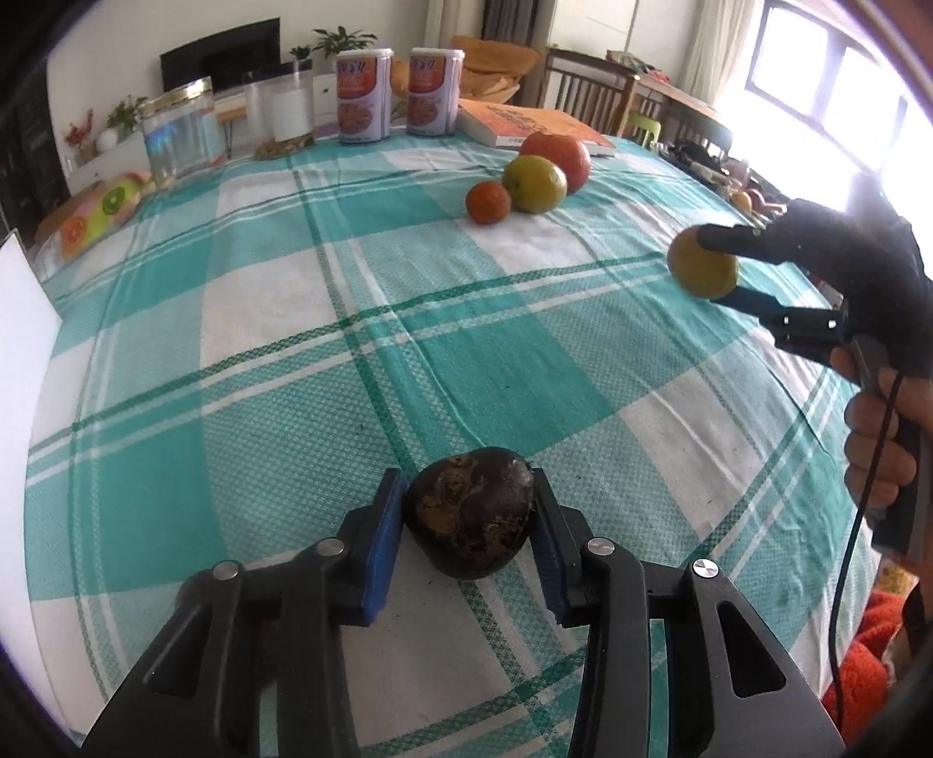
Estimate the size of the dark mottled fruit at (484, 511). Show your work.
Physical size ≈ 3.7 cm
Edges: (412, 532), (533, 497)
Apparent size = √((533 − 412)² + (532 − 497)²) = 126 px
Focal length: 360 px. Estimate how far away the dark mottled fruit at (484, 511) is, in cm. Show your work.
Distance from the camera = focal length × physical size / apparent size = 360 × 3.7 / 126 = 10.6 cm
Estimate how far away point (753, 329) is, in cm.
22.0
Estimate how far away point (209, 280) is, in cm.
18.2
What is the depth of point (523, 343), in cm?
17.6
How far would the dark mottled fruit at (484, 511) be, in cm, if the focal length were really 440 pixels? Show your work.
Distance from the camera = focal length × physical size / apparent size = 440 × 3.7 / 126 = 12.9 cm
